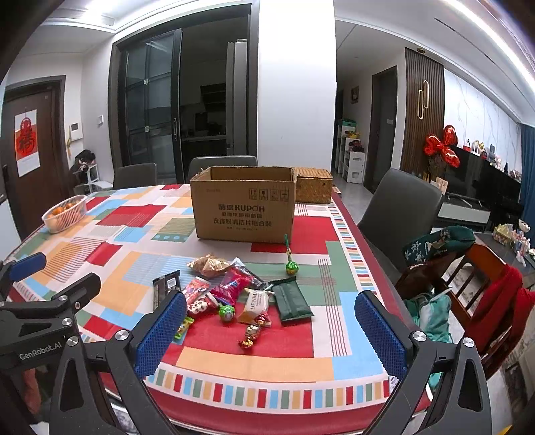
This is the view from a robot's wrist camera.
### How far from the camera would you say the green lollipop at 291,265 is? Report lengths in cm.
38.1 cm.

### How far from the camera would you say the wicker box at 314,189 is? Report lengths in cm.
68.8 cm.

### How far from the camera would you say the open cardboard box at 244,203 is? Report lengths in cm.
43.4 cm.

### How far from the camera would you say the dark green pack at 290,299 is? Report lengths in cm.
32.2 cm.

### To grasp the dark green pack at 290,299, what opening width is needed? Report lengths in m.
0.047 m.

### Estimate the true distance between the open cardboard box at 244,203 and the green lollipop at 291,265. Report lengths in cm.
16.4 cm.

